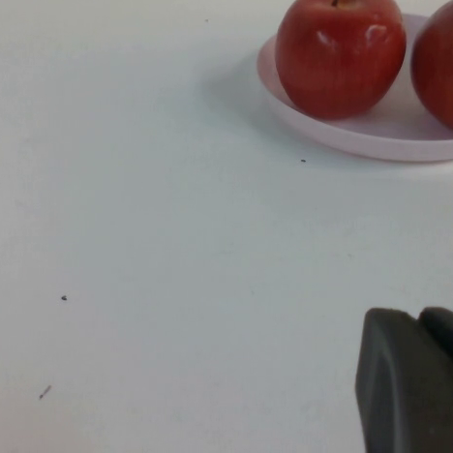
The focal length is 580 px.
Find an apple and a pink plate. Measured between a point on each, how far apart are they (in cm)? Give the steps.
Apple: pixel (341, 44), depth: about 33.9 cm
Pink plate: pixel (397, 131), depth: about 37.7 cm
Gap in the image plane: about 6.4 cm
Depth gap = 37.7 - 33.9 = 3.8 cm
Straight-line distance = sqrt(gap in the image plane^2 + depth gap^2) = sqrt(6.4^2 + 3.8^2) = 7.4 cm
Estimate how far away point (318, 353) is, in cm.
25.5
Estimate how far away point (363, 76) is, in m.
0.35
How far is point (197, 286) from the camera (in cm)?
28.7
